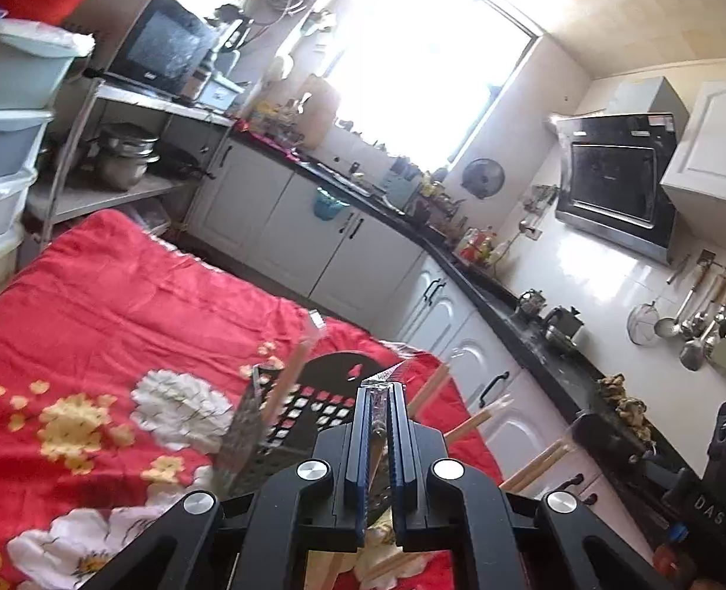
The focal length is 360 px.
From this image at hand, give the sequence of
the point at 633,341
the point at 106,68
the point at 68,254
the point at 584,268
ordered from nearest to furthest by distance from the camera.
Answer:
the point at 68,254 < the point at 106,68 < the point at 633,341 < the point at 584,268

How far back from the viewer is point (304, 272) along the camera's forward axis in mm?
2003

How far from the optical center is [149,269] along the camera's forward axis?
49.5 cm

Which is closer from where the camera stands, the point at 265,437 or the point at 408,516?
the point at 408,516

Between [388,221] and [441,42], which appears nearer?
[388,221]

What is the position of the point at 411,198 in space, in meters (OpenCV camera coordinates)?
(0.321, -0.650, 2.377)

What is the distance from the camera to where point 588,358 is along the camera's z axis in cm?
126.4

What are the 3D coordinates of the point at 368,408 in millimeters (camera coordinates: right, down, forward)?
(2, 34, 106)

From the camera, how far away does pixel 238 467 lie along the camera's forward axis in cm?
24.2

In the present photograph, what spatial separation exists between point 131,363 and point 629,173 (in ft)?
5.620

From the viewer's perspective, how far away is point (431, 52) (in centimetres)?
216.4

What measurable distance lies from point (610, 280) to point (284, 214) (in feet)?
5.341

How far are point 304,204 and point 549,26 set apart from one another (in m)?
2.310

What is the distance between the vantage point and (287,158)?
1.763 meters

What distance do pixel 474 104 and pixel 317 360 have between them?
8.572ft

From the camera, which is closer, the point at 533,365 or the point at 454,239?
the point at 533,365

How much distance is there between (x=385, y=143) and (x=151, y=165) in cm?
153.4

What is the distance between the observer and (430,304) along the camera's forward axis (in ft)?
5.182

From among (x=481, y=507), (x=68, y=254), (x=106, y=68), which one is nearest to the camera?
(x=481, y=507)

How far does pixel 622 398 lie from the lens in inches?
34.42

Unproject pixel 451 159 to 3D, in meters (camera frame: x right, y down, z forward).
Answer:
(0.622, -0.968, 2.402)

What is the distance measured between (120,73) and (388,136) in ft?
6.395

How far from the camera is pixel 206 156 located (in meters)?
1.694
